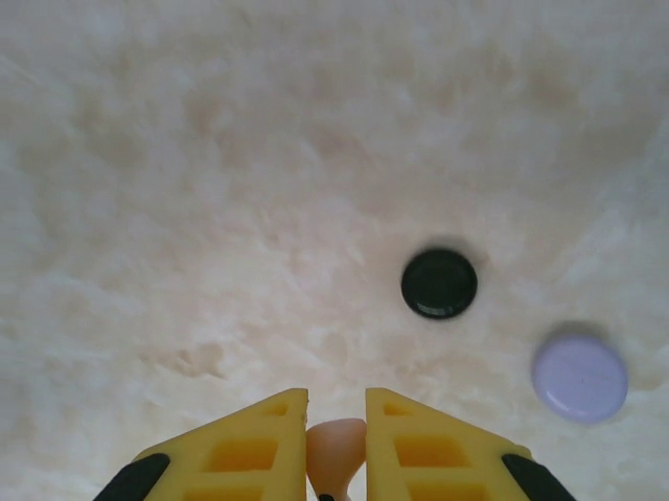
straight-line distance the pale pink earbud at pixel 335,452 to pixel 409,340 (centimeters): 19.5
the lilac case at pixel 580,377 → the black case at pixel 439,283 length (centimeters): 9.5
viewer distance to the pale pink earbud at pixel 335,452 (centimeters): 9.2
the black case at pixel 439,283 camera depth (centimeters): 26.5
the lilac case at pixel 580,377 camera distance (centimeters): 23.2
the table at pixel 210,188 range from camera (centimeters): 34.8
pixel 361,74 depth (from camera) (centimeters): 33.3
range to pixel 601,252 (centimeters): 26.0
